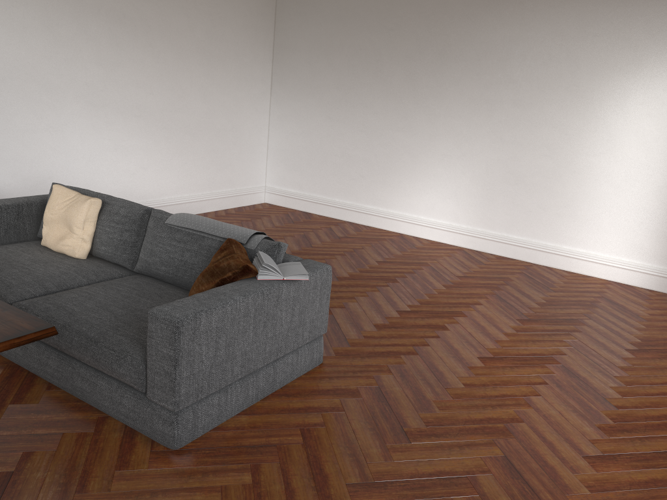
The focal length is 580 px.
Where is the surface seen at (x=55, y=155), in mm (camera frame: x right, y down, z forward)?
(-2686, -1032, 5583)

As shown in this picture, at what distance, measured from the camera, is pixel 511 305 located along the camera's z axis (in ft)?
16.5

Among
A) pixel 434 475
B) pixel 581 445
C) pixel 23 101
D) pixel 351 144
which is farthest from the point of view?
pixel 351 144

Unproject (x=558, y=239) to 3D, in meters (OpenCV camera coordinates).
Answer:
(2.46, -0.25, 6.33)

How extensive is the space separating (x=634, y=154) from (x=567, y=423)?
3.67m

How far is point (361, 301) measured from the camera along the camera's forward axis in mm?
4789

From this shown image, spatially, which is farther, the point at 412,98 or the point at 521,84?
the point at 412,98

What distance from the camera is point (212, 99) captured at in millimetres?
7139

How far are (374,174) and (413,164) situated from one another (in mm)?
560

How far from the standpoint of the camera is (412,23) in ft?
22.1

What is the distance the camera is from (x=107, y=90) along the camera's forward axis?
590cm

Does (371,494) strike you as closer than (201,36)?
Yes

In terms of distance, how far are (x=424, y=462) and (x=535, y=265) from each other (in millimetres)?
4214

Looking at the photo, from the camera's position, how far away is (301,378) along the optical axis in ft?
11.2

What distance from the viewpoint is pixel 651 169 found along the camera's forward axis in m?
5.72

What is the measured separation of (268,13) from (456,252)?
13.2 ft

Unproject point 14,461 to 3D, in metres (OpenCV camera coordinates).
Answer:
(-1.37, 0.85, 2.48)

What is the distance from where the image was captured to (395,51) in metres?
6.92

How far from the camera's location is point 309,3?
24.4 ft

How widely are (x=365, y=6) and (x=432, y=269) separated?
3.43 m

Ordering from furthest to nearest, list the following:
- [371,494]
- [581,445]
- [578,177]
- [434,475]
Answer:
[578,177], [581,445], [434,475], [371,494]

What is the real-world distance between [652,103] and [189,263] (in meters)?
4.74
